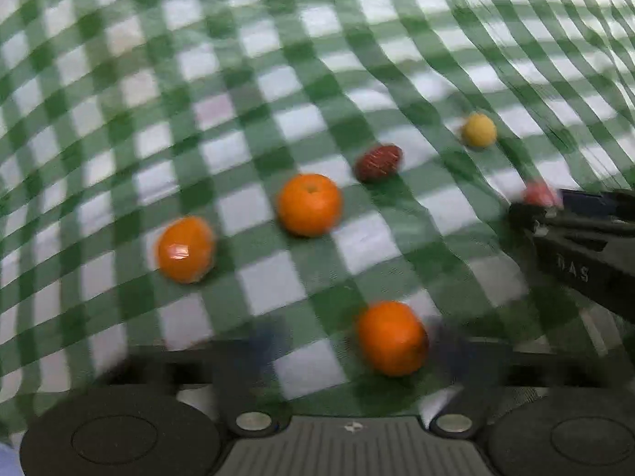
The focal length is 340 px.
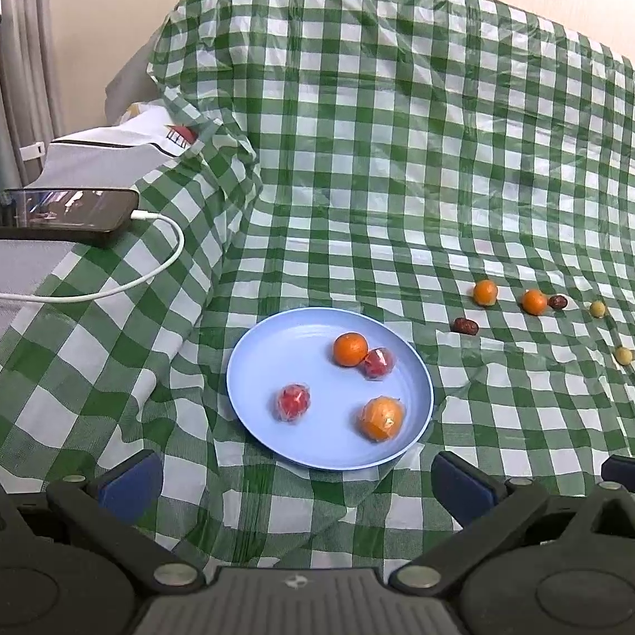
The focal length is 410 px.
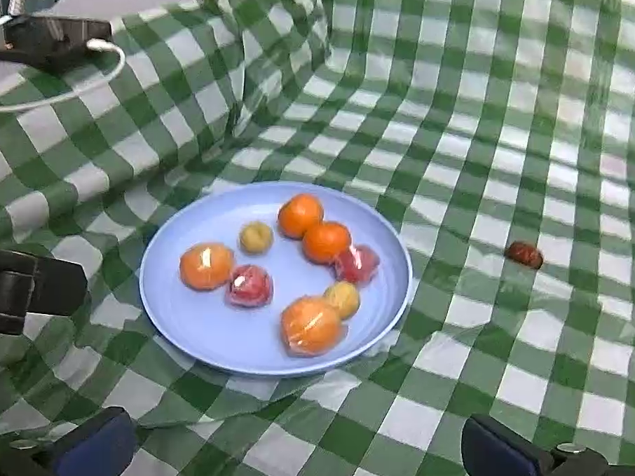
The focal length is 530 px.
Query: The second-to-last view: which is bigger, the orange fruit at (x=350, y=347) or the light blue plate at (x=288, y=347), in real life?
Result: light blue plate
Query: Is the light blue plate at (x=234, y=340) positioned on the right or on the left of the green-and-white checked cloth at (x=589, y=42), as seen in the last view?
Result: left
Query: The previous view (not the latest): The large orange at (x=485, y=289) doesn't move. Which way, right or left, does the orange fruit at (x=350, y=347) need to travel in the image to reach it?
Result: right
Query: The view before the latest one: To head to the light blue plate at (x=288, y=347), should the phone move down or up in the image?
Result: down
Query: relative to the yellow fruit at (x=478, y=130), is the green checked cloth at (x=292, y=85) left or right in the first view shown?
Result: left
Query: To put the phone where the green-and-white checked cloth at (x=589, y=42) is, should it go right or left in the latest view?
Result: right
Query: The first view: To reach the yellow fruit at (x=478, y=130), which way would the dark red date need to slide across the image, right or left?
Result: right
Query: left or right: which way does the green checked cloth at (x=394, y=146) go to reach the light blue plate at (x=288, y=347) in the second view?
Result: left
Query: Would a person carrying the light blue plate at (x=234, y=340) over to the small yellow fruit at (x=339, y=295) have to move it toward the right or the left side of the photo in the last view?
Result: right
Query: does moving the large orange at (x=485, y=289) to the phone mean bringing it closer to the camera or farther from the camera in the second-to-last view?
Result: closer
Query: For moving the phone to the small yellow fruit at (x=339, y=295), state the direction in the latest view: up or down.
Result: down
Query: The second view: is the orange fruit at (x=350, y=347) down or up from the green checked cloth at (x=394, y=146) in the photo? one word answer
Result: down
